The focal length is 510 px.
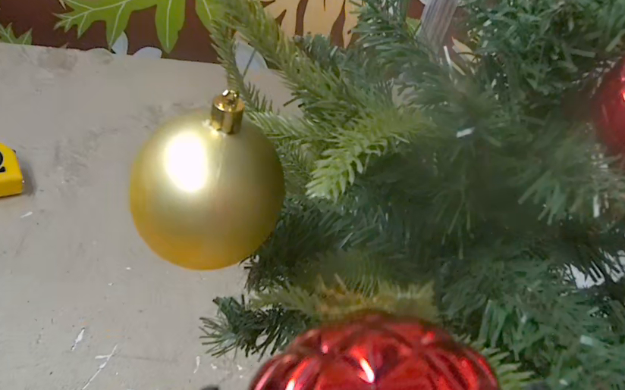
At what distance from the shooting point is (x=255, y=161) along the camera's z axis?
0.189m

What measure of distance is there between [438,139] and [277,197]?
0.065 m

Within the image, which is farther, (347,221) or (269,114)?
(347,221)

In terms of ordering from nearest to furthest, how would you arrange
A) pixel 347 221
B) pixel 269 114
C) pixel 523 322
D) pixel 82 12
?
pixel 523 322 → pixel 269 114 → pixel 347 221 → pixel 82 12

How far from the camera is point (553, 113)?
183mm

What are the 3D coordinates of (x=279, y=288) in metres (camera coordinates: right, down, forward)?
(-0.012, 0.033, 0.213)

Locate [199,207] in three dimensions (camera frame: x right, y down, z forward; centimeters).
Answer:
(-3.8, 0.3, 18.5)

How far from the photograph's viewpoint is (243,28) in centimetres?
16.5

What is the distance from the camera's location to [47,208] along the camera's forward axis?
49.9 cm

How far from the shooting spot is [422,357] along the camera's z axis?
8.3 centimetres

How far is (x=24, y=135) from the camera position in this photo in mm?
558

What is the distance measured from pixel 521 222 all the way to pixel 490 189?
17mm

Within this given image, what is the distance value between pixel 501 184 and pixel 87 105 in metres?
0.545

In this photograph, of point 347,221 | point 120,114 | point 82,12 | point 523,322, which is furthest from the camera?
point 82,12

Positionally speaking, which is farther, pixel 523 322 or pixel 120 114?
pixel 120 114

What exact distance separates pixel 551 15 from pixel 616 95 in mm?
33

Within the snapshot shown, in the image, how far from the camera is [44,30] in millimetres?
723

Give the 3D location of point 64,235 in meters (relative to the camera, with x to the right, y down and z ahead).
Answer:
(-0.215, 0.029, 0.484)

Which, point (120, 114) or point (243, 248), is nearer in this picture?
point (243, 248)

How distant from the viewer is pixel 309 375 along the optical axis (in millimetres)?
83

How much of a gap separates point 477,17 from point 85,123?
19.74 inches

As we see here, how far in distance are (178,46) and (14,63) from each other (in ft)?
0.736

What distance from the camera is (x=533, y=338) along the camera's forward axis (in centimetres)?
16.5
